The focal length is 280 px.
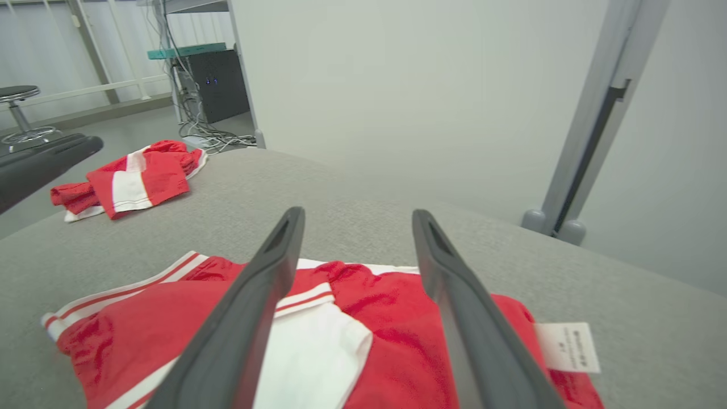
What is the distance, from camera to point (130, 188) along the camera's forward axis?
1.226 feet

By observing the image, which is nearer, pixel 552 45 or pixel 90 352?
pixel 90 352

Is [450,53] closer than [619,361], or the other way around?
[619,361]

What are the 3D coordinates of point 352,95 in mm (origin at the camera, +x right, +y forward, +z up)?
(-23, 721, 276)

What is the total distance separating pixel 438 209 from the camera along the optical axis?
0.368m

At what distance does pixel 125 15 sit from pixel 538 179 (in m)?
3.172

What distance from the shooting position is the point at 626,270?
268 mm

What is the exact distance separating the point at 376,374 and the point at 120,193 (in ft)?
1.327

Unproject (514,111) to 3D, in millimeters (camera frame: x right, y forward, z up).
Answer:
(281, 504, 167)

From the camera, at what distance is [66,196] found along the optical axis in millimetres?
349

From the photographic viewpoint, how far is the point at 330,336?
0.182m

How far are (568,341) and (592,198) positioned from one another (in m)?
0.461

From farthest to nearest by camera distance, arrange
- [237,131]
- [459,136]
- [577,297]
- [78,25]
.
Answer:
1. [78,25]
2. [237,131]
3. [459,136]
4. [577,297]

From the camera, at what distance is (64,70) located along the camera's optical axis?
2.064m

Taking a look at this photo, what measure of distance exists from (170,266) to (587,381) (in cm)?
34.7

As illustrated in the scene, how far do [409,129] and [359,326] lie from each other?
1.812 feet

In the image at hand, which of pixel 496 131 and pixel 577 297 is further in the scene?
pixel 496 131

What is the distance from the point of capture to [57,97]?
82.36 inches

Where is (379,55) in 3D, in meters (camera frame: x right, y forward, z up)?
(0.041, 0.626, 0.332)

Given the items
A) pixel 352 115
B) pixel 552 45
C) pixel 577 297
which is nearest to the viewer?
pixel 577 297

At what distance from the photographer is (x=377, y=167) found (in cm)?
77.6

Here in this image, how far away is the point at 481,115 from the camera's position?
54.4cm

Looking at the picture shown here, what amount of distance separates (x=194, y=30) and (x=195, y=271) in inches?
121.94
